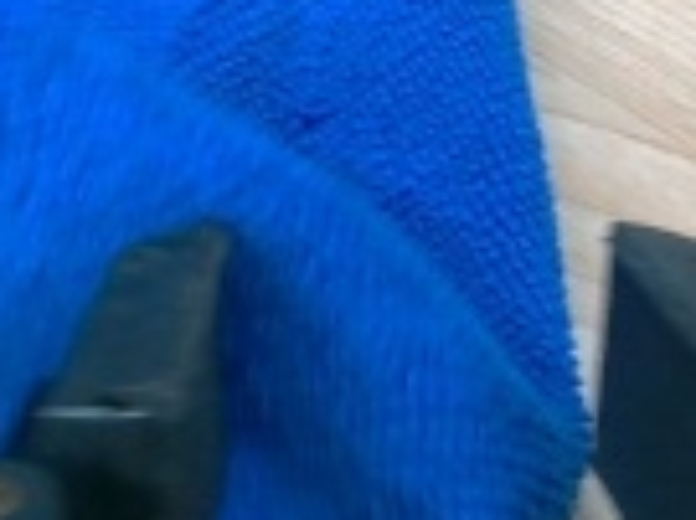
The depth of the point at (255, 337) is 10.4 cm.
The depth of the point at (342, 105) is 12.7 cm.
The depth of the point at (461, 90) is 12.9 cm.
